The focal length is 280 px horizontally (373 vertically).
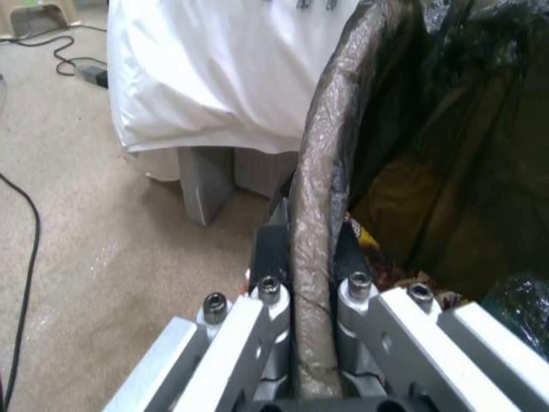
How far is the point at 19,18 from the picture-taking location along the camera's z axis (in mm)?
1361

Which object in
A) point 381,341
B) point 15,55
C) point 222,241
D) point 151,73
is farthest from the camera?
point 15,55

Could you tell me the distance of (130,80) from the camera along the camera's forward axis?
0.445 metres

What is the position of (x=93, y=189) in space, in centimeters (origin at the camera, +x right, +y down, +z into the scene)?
(-45.2, -3.5, 69.2)

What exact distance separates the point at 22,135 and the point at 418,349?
42.51 inches

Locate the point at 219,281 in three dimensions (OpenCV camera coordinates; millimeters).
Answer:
(-110, 110, 562)

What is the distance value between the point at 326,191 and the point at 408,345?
51mm

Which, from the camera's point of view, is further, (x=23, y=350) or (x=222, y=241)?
(x=222, y=241)

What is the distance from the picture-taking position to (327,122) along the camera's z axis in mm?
116

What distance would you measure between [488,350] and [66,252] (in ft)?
2.300

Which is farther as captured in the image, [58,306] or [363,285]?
[58,306]

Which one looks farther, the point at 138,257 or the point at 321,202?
the point at 138,257

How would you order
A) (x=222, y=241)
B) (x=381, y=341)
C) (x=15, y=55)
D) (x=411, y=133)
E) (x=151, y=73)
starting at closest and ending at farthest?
(x=381, y=341) < (x=411, y=133) < (x=151, y=73) < (x=222, y=241) < (x=15, y=55)

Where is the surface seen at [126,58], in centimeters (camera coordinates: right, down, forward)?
(-23.4, -17.9, 43.9)

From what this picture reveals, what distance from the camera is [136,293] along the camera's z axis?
0.533 m

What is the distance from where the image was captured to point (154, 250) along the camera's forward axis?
595 millimetres

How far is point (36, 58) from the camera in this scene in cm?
113.9

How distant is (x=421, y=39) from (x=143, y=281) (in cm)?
54.9

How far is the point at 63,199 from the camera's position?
0.662 metres

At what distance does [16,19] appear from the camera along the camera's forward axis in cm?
135.3

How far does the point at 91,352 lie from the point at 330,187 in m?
0.513

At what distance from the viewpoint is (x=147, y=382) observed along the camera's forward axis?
0.071 m

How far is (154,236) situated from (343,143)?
23.20 inches
